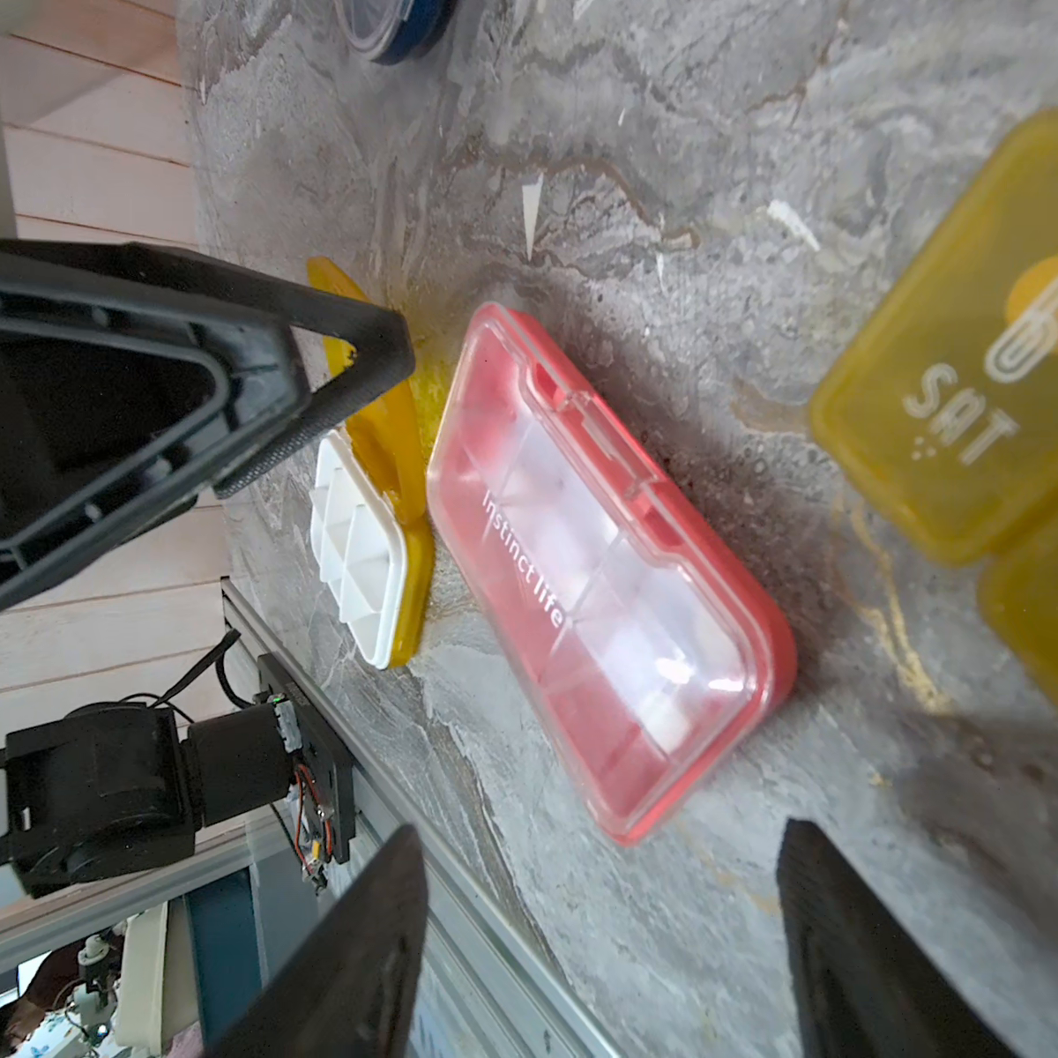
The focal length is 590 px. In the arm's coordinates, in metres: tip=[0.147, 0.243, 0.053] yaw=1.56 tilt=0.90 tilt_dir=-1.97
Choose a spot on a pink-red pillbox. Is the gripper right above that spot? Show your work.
Pink-red pillbox: at (603, 549)
Spot straight below the gripper: (772, 761)
Error right in the picture ≈ -0.028 m
Error up in the picture ≈ 0.040 m
Picture right, in the arm's axes = (cos(yaw), sin(yaw)) = (cos(1.56), sin(1.56)) = (0.011, 1.000)
Picture up, in the arm's axes = (-sin(yaw), cos(yaw)) = (-1.000, 0.011)
Move = error right × picture right + error up × picture up = -0.028 × (0.011, 1.000) + 0.040 × (-1.000, 0.011) = (-0.040, -0.028) m
Target = tip + move = (0.147, 0.243) + (-0.040, -0.028) = (0.107, 0.215) m
Length of the move = √((-0.040)² + (-0.028)²) = 0.049 m
Lined up (within 0.02 m)? 0.049 ≥ 0.02, so no
